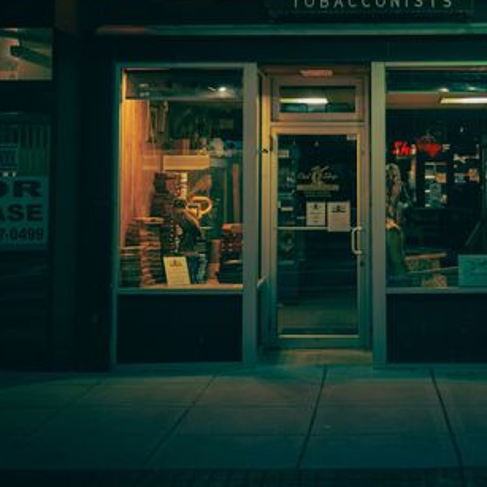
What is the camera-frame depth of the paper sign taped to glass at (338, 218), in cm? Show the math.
Edge pixels: (338, 201), (338, 232)
Real span across the view ≈ 33.5 cm
Span in the image = 232 - 201 = 31 px
Focal length ≈ 890 px
Depth = focal length · real span / span in the image = 890 · 33.5 / 31 = 961.8 cm
